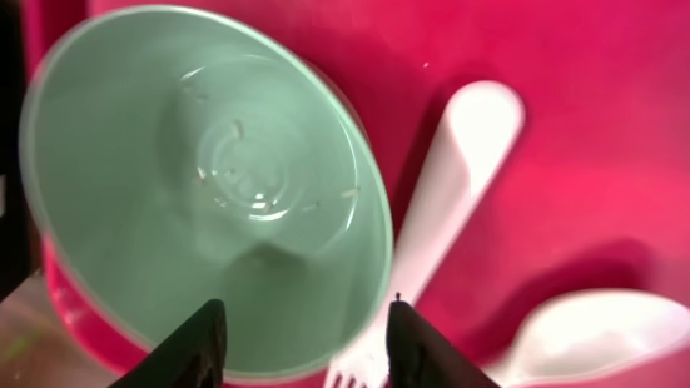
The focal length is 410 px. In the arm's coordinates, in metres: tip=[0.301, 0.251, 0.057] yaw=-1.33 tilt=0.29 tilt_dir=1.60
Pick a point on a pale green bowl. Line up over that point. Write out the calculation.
Pale green bowl: pixel (205, 192)
Spot straight below the gripper: (349, 217)
Error right in the image ≈ -0.059 m
Error up in the image ≈ 0.000 m
Image right, in the arm's axes = (cos(yaw), sin(yaw)) = (cos(-1.33), sin(-1.33)) = (0.238, -0.971)
Image up, in the arm's axes = (-sin(yaw), cos(yaw)) = (0.971, 0.238)
Move = error right · image right + error up · image up = -0.059 · (0.238, -0.971) + 0.000 · (0.971, 0.238) = (-0.014, 0.057) m
Goal = tip + move = (0.301, 0.251) + (-0.014, 0.057) = (0.287, 0.308) m
Length of the move = √((-0.014)² + 0.057²) = 0.059 m
Lined up before moving (within 0.02 m)? 0.059 ≥ 0.02, so no
